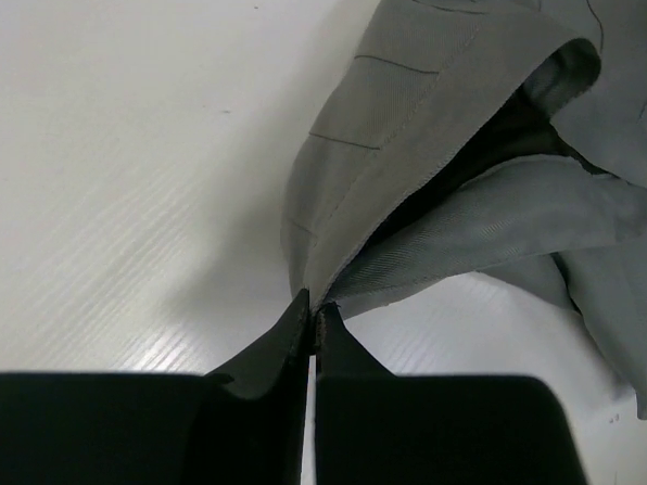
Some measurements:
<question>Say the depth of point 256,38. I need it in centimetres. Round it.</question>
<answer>25 centimetres</answer>
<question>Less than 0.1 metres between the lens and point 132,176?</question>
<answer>no</answer>
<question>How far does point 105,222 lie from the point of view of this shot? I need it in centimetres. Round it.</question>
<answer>23 centimetres</answer>
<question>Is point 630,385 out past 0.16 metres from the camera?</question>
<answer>yes</answer>
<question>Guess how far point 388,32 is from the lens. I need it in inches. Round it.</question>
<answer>9 inches</answer>
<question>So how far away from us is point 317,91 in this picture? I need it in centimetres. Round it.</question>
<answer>26 centimetres</answer>
